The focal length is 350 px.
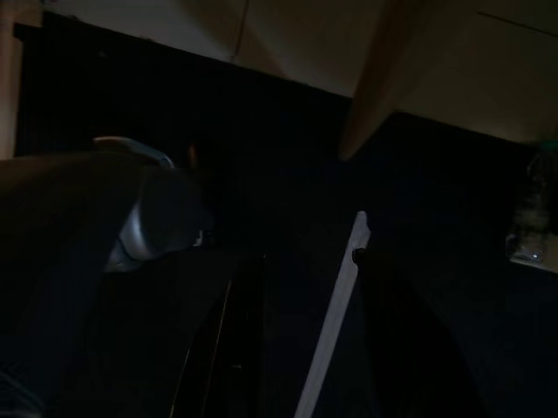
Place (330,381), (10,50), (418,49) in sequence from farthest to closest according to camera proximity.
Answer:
1. (330,381)
2. (10,50)
3. (418,49)

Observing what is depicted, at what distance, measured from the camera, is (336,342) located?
2.197 feet

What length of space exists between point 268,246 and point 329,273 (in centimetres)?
12.3

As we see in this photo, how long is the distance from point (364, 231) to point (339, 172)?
0.12 metres

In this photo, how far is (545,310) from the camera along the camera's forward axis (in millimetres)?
666

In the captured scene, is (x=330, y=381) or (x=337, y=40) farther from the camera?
(x=330, y=381)

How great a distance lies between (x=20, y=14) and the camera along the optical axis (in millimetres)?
565

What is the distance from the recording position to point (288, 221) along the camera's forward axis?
0.63m

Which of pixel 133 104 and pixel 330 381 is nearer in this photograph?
pixel 133 104

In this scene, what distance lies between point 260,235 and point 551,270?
548 millimetres

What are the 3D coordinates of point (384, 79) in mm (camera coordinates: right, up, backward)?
(72, 86, -243)

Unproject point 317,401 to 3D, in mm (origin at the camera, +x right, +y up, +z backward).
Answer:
(75, -388, -688)

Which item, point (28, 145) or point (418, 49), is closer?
point (418, 49)

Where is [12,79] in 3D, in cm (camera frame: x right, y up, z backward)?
(-44.4, 20.7, -58.3)

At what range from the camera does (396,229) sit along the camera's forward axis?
636 mm

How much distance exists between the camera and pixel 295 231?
633 mm

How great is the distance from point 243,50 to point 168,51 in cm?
12.6

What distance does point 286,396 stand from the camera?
2.224ft

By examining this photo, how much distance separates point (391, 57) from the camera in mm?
215

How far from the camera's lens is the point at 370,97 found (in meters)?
0.29

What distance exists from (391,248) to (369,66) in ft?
1.46

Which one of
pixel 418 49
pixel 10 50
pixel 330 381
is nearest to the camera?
pixel 418 49

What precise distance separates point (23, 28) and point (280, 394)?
30.78 inches
